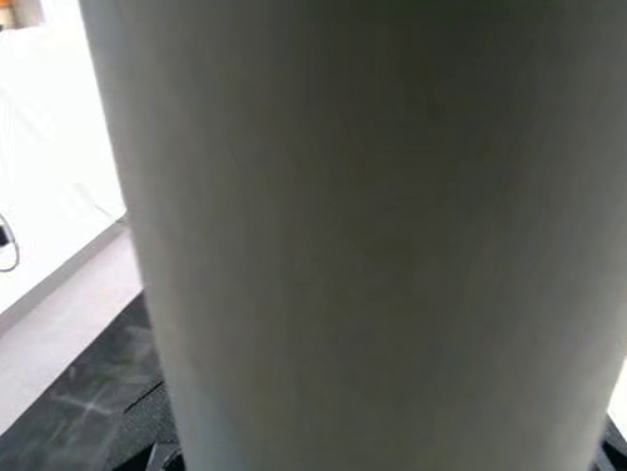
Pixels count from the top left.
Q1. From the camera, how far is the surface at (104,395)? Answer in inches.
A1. 10.8

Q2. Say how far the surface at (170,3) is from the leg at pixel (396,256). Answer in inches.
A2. 1.1

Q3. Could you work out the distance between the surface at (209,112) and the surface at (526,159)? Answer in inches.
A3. 1.0

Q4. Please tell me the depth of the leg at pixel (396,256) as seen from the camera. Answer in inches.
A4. 1.7

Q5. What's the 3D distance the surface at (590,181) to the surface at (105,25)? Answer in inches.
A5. 1.7

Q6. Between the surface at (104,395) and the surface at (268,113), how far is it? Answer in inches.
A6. 10.9

